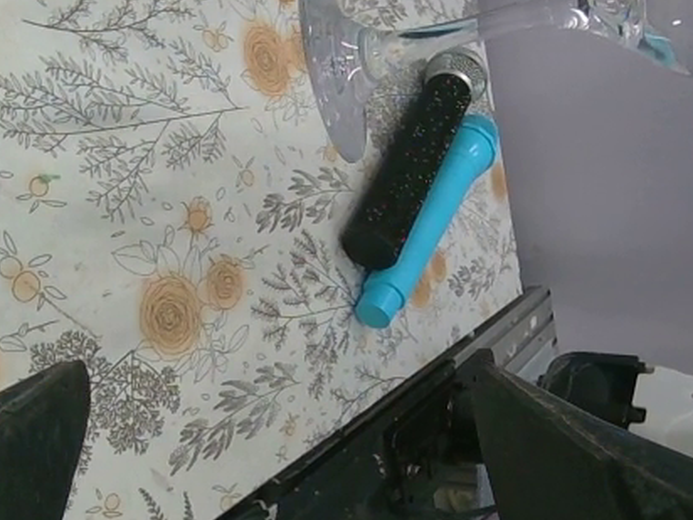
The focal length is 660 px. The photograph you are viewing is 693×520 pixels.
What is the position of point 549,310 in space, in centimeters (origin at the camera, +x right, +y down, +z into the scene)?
(23.5, 6.0, 79.0)

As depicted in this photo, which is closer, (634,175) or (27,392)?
(27,392)

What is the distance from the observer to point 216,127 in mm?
357

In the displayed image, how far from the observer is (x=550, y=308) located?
2.609 ft

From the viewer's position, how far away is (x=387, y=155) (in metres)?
0.49

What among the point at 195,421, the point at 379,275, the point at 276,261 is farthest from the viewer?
the point at 379,275

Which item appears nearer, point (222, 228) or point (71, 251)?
point (71, 251)

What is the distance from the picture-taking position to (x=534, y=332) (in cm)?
74.1

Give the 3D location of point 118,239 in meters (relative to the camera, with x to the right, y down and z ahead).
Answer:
(-0.105, -0.009, 0.296)

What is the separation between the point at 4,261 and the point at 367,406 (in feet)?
0.90

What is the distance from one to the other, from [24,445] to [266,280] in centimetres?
27.3

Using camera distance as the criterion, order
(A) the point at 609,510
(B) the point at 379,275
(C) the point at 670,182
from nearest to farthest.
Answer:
(A) the point at 609,510 < (B) the point at 379,275 < (C) the point at 670,182

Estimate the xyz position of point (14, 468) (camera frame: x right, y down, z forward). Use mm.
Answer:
(-55, 35, 103)

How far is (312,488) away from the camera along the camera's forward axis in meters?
0.40

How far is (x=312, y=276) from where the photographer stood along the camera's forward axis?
1.370 feet

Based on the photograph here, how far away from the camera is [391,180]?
0.46 metres

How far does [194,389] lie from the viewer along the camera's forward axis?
0.33 metres

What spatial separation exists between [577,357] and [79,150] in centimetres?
37.9

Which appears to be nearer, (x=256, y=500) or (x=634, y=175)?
(x=256, y=500)

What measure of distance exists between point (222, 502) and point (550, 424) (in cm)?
26.2

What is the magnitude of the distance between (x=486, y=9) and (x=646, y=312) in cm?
36.8

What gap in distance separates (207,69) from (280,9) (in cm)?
8.7

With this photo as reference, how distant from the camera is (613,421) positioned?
44.7 centimetres
